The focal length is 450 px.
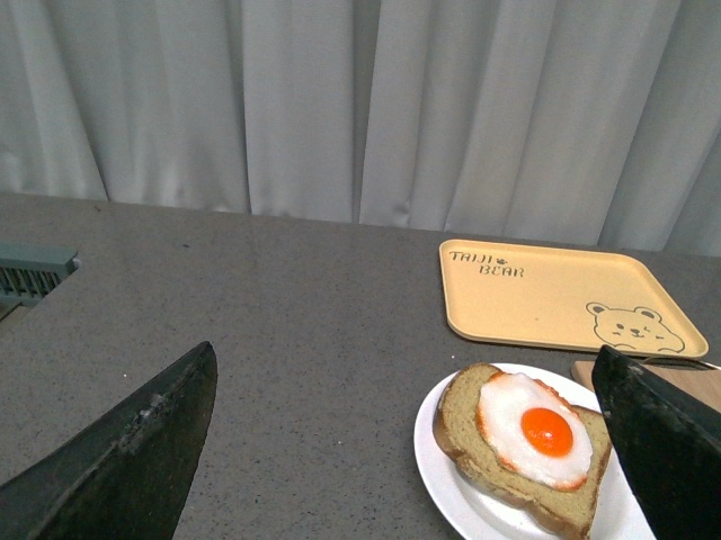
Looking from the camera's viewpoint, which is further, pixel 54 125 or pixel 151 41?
pixel 54 125

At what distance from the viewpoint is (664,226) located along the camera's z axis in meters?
0.718

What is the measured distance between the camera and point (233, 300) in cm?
56.9

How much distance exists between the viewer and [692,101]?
24.37 inches

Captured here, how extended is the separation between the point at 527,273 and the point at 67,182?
0.779m

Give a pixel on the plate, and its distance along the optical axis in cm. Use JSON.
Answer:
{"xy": [445, 484], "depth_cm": 34.7}

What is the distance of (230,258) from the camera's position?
65.4 cm

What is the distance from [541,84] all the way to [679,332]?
0.373 meters

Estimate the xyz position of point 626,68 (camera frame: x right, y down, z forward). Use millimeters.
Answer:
(353, -276, 589)

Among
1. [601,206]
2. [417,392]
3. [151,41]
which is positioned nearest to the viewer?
[417,392]

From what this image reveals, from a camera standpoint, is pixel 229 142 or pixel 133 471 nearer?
pixel 133 471

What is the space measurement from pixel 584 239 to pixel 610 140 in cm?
16.7

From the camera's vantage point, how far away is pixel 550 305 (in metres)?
0.596

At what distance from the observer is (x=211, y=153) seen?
71.8cm

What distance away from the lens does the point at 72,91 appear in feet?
2.247

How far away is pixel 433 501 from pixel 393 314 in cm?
24.2

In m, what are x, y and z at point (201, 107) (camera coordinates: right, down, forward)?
(-0.238, -0.254, 0.671)

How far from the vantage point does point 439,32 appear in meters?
0.594
